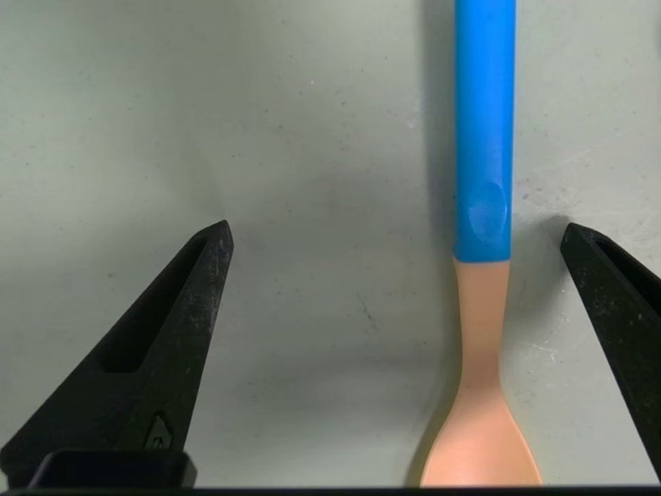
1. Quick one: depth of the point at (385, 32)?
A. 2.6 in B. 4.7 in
B
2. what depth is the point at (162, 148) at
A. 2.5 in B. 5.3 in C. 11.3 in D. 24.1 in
B
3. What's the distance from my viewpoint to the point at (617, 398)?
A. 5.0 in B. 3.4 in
A
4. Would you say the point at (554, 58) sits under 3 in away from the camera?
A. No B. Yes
A
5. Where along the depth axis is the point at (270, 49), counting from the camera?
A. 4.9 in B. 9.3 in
A
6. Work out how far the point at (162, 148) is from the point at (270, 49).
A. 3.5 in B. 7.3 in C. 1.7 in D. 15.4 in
C
